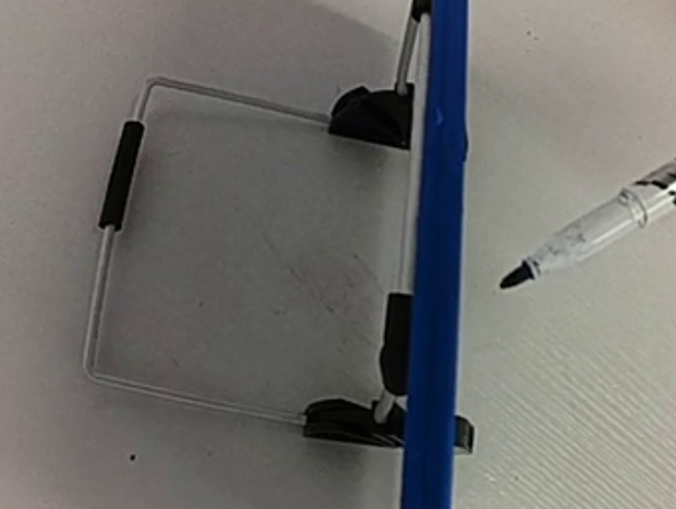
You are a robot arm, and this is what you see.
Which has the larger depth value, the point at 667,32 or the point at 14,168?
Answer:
point at 667,32
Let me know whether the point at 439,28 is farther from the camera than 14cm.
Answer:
No
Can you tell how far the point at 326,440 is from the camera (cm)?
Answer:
28.6
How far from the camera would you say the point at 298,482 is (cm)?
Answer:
27.7
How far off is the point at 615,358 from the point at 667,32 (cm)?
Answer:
27.8
